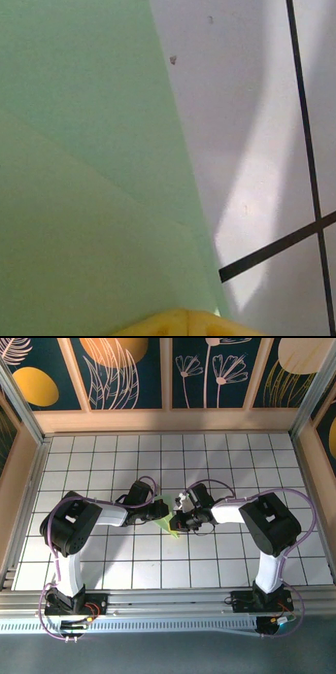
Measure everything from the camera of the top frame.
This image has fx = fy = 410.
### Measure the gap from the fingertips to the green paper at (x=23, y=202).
0.047 meters.

